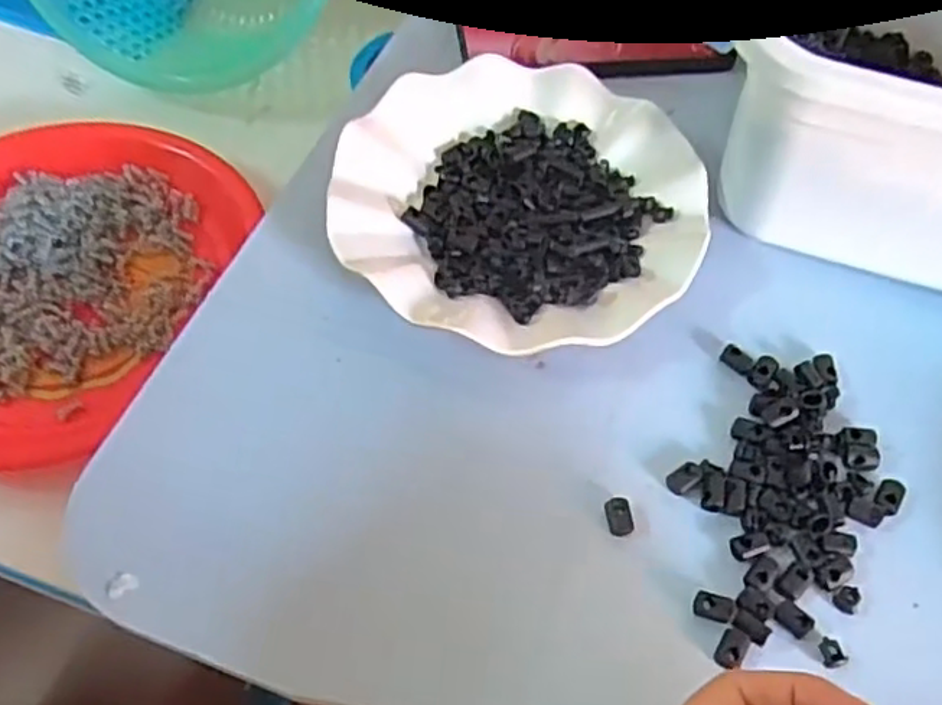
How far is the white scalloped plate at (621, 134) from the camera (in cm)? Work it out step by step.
Endpoints: (326, 203), (708, 203)
Real span: about 19.3 cm
Span in the image = 708 - 326 = 382 px
Focal length: about 850 px
Depth = focal length * real span / span in the image = 850 * 19.3 / 382 = 42.9 cm
